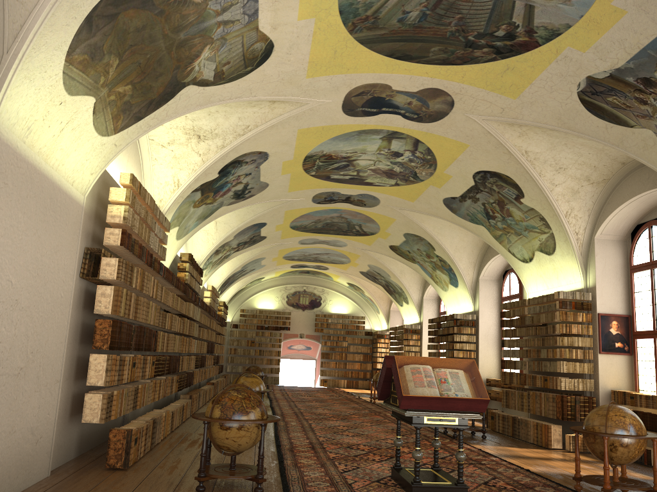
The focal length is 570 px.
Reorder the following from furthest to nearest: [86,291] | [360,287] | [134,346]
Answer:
[360,287]
[134,346]
[86,291]

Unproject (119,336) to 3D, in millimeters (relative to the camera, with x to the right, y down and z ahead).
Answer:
(-3440, 1294, 9342)

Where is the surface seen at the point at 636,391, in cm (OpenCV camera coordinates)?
(744, 326, 1376)

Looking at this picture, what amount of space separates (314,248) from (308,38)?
20270mm

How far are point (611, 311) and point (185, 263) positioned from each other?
11.9m

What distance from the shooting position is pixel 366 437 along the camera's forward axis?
13.8 meters

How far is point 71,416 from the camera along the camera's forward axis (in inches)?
366

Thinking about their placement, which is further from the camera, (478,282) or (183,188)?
(478,282)

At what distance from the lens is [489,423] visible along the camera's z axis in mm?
17043

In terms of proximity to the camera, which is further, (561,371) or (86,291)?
(561,371)

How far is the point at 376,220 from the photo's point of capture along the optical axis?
22.4 meters

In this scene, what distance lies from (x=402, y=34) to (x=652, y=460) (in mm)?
9853

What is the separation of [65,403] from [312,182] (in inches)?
430

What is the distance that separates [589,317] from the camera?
14.1m

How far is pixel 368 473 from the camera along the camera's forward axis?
30.9ft

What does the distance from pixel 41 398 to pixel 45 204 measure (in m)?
2.64

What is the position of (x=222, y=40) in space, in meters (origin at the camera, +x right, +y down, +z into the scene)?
(-1.62, -3.32, 8.70)

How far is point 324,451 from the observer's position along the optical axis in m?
11.5

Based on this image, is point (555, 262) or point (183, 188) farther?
point (555, 262)

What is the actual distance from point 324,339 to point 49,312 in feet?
104

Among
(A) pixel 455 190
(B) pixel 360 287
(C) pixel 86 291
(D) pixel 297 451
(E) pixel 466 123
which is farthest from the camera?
(B) pixel 360 287

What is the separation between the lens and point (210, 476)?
7729 millimetres

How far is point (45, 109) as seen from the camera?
22.3ft
